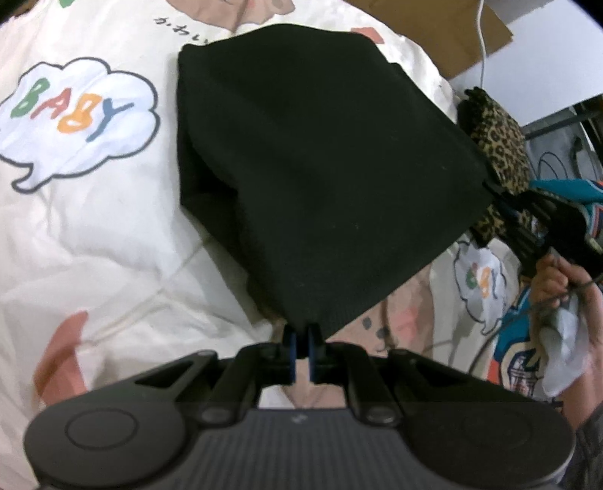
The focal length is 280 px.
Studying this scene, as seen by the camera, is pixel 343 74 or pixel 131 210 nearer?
pixel 131 210

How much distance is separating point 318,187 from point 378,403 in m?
0.173

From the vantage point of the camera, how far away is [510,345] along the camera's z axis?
0.377 metres

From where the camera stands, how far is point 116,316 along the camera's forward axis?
15.8cm

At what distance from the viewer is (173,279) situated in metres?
0.182

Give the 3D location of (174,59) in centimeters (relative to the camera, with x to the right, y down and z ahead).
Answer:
(-12.6, -19.1, 21.5)

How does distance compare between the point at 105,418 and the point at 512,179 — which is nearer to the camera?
the point at 105,418

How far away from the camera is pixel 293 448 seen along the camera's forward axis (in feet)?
0.142

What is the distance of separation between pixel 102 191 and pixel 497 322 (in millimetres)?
512

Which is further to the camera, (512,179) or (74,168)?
(512,179)

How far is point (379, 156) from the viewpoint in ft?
0.787

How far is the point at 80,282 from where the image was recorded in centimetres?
14.9

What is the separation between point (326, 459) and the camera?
0.132ft

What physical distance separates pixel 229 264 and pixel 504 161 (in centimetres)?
43.1

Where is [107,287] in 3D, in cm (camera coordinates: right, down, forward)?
(-13.5, 2.7, 15.9)

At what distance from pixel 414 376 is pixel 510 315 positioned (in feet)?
1.485

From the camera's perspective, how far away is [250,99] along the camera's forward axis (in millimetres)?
214

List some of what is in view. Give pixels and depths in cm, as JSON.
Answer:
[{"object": "cream quilt cover", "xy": [93, 233], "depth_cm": 16.0}, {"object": "black knit garment", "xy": [317, 168], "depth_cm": 21.3}]
